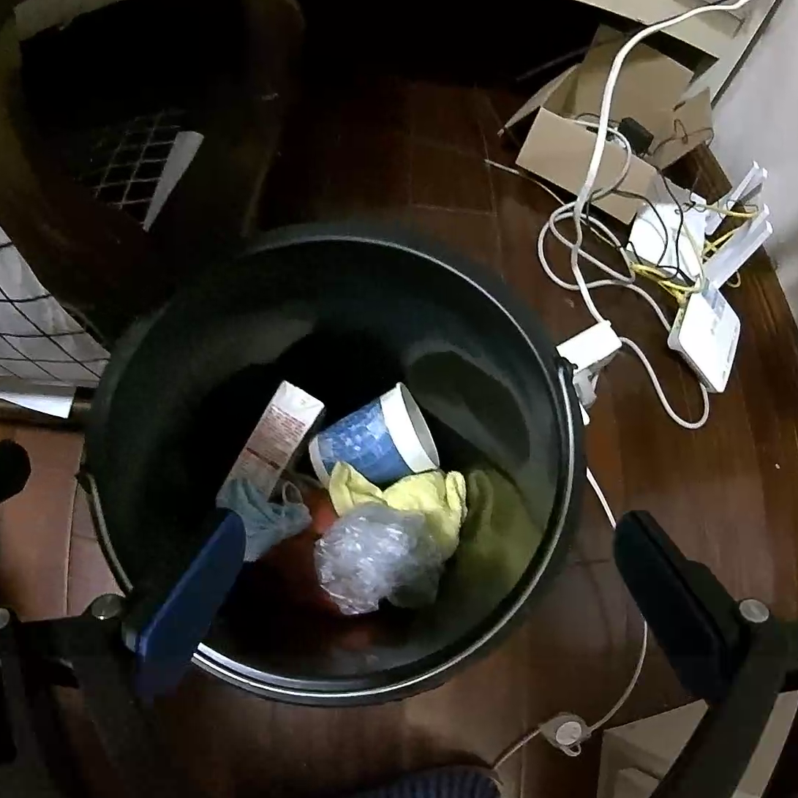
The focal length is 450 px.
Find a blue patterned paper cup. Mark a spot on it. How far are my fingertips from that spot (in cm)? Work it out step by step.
Where the fingertips would meet: at (431, 506), depth: about 12.9 cm
Blue patterned paper cup: at (372, 442), depth: about 32.0 cm
Ahead = object depth - fingertip depth = 32.0 - 12.9 = 19.1 cm
Right of the fingertips: about -4.1 cm
Down from the fingertips: about 0.6 cm
Total distance = sqrt(ahead^2 + right^2 + down^2) = sqrt(19.1^2 + (-4.1)^2 + 0.6^2) = 19.5 cm
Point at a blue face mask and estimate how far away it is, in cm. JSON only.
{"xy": [266, 515], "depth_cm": 28.9}
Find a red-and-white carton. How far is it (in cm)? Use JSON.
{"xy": [284, 427], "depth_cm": 32.5}
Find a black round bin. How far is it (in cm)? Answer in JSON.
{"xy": [131, 405], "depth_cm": 19.9}
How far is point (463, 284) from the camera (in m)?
0.238
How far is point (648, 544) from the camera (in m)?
0.086
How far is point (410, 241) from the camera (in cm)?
24.0
